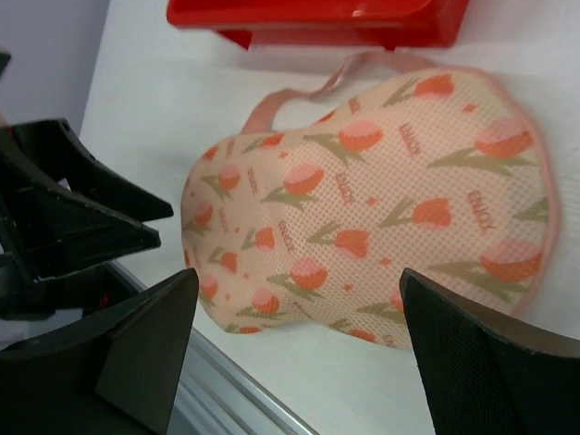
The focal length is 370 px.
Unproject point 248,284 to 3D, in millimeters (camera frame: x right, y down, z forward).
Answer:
(-32, 52, 284)

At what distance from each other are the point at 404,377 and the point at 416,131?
0.169 metres

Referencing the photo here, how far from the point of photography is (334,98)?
31.8 centimetres

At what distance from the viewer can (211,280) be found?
0.317m

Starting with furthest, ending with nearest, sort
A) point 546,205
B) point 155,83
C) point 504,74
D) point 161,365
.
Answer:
point 155,83 → point 504,74 → point 546,205 → point 161,365

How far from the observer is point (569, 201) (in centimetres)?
20.3

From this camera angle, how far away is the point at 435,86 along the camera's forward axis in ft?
0.698

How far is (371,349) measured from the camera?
273mm

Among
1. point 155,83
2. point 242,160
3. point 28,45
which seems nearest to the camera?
point 242,160

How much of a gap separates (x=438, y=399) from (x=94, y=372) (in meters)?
0.094

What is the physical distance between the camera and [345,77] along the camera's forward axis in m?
0.313

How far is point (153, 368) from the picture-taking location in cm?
10.5

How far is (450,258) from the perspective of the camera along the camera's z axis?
0.192 metres

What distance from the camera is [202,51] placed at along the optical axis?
17.93 inches

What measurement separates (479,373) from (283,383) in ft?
0.885

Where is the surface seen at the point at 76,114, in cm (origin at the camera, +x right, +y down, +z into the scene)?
(-41.8, -20.2, 71.8)

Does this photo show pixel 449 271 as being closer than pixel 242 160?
Yes

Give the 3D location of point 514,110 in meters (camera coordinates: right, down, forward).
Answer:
(0.122, -0.058, 0.193)

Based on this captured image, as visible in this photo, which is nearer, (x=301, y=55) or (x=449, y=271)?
(x=449, y=271)

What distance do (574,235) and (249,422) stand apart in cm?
30.7

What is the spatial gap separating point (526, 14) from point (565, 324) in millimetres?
193

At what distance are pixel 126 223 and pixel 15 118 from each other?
581 millimetres
